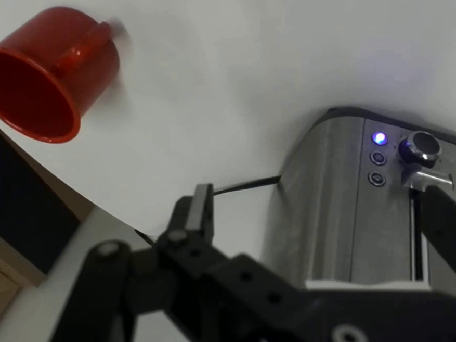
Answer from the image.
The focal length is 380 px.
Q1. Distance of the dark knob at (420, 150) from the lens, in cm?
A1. 26.0 centimetres

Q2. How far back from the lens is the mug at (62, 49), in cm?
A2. 28.1 centimetres

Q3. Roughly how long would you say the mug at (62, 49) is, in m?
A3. 0.111 metres

